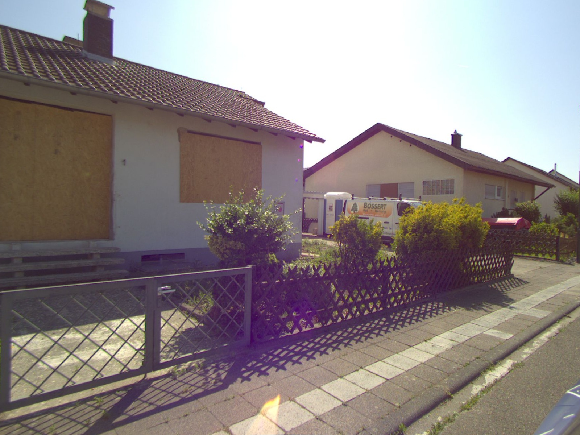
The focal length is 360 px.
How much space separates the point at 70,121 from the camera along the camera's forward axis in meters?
7.01

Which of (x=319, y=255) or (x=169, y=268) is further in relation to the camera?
(x=319, y=255)

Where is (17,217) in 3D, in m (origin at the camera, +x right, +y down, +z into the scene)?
(-4.94, 0.00, 6.53)

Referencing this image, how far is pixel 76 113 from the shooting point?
7082 mm

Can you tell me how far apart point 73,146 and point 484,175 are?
64.3 feet

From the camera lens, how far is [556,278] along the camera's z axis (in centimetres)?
866

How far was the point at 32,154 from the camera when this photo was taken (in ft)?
21.8

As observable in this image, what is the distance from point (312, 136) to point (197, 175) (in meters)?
3.30

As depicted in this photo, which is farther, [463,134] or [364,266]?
[463,134]

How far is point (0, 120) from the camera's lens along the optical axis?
6.35 meters

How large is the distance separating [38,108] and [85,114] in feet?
2.50

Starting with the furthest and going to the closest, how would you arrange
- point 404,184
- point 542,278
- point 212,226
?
point 404,184 → point 542,278 → point 212,226

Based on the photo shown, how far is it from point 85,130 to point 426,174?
16922 millimetres

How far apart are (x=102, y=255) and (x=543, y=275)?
1029 centimetres

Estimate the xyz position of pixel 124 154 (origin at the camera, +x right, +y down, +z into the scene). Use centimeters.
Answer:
(-343, -125, 744)

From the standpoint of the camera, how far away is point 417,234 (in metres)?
7.51

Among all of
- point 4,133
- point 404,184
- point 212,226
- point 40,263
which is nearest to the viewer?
point 212,226

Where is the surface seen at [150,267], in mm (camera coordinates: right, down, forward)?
(-2855, 990, 7400)

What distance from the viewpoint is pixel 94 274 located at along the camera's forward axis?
20.1 feet

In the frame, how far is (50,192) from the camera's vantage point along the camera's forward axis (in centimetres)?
686

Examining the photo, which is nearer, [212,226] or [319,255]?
[212,226]

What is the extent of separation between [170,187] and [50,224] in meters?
2.36

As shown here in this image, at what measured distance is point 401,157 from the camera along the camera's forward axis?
816 inches
